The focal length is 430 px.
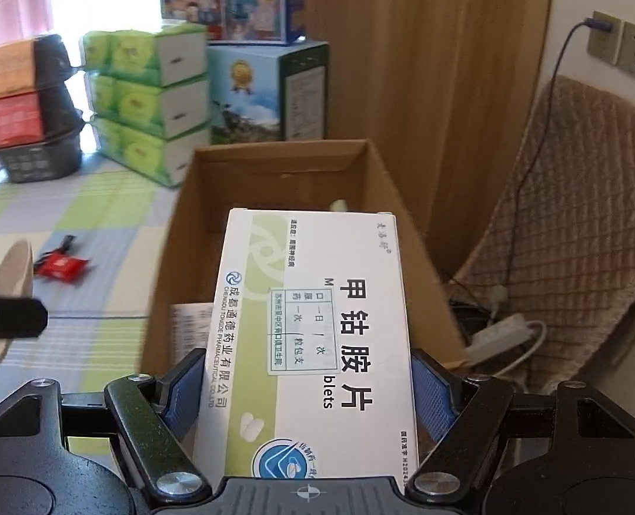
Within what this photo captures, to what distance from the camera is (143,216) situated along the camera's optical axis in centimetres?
60.6

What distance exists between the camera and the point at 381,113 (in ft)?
2.68

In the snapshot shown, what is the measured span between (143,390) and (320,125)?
0.67 m

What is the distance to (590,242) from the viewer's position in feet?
2.02

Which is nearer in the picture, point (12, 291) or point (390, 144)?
point (12, 291)

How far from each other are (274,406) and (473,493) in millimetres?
74

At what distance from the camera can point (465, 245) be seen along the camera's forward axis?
106.5 cm

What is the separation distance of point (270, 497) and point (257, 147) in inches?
18.79

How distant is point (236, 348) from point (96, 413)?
0.06 m

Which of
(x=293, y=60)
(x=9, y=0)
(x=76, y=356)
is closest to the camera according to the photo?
(x=76, y=356)

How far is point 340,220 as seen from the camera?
162 millimetres

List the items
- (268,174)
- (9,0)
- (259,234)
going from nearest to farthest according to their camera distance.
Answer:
1. (259,234)
2. (268,174)
3. (9,0)

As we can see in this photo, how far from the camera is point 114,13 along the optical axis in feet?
4.64

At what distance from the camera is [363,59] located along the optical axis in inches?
29.34

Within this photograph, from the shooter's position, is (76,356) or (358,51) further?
(358,51)

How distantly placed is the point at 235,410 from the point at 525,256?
0.81 metres

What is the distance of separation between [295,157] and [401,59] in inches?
15.45

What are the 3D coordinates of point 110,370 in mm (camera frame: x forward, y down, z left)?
(400, 115, 208)

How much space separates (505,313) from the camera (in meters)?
0.85

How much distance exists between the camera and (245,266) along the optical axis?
14.9 cm

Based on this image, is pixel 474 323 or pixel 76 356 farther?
pixel 474 323

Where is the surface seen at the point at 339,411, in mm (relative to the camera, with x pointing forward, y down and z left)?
(121, 44, -6)

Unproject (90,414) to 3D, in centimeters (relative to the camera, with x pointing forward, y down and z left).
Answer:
(7.9, 3.3, 4.7)
